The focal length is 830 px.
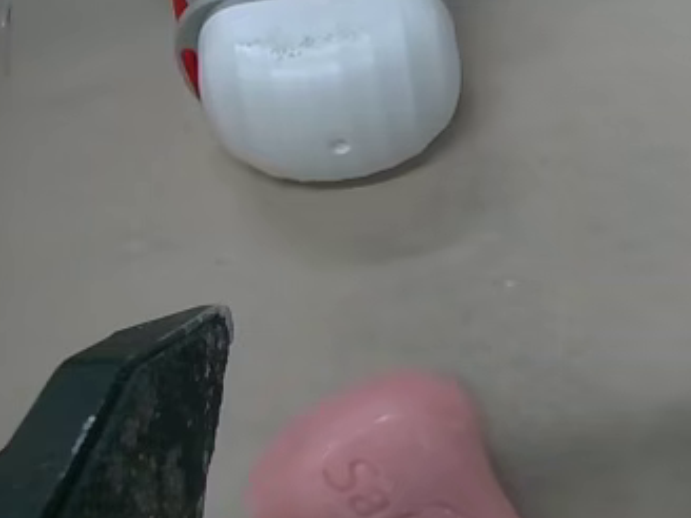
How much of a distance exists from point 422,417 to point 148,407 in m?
0.08

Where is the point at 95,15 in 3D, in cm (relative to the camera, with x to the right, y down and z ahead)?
(-7.8, -7.7, 26.9)

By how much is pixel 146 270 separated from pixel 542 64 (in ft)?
0.39

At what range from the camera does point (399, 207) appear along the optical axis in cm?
20.5

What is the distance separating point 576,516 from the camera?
154mm

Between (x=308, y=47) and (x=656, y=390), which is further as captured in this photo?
(x=308, y=47)

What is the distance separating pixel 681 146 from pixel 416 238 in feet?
0.24

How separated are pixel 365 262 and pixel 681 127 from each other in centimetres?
9.0

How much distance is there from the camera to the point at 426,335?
0.600 feet

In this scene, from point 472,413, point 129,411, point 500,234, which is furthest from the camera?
point 500,234

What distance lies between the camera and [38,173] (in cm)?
23.2

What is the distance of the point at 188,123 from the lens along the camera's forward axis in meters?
0.23

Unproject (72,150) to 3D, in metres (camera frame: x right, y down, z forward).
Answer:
(-0.074, -0.030, 0.236)

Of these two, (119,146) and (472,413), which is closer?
(472,413)

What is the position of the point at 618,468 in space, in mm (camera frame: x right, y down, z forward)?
(54, 42, 158)

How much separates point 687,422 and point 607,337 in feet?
0.08

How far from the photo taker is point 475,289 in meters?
0.19

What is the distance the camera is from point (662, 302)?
0.18m

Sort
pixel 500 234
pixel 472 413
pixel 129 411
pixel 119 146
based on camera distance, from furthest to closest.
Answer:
pixel 119 146 → pixel 500 234 → pixel 472 413 → pixel 129 411

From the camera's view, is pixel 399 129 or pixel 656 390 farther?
pixel 399 129

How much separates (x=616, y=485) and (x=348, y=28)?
11.8cm

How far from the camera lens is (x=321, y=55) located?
0.20 meters

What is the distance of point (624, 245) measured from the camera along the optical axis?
188mm
